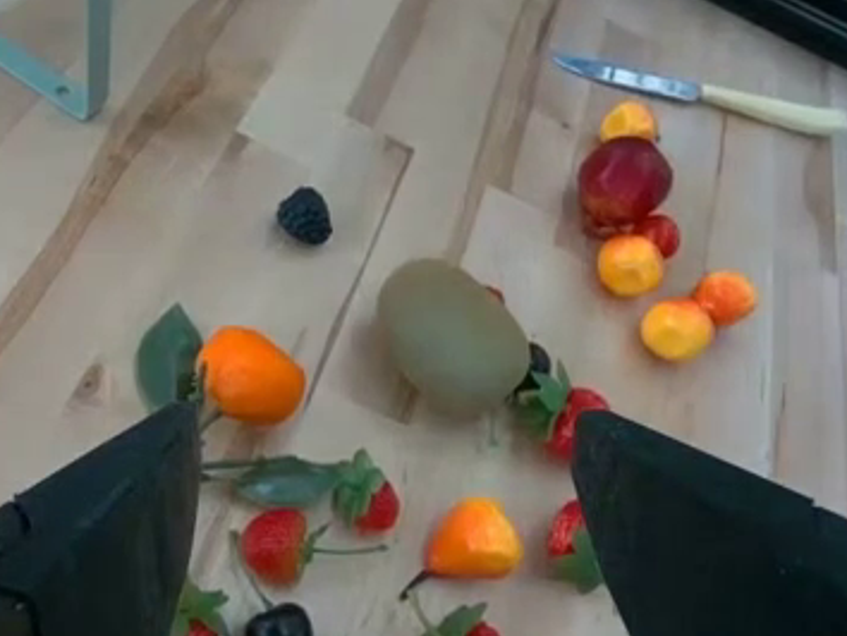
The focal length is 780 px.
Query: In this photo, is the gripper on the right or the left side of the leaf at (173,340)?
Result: right
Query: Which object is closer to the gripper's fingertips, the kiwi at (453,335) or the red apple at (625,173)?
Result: kiwi
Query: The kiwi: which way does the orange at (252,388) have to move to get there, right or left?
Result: right
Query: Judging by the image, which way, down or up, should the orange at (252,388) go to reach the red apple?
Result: up
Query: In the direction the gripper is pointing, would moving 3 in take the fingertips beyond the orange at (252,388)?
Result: no
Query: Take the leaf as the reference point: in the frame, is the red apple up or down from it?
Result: up
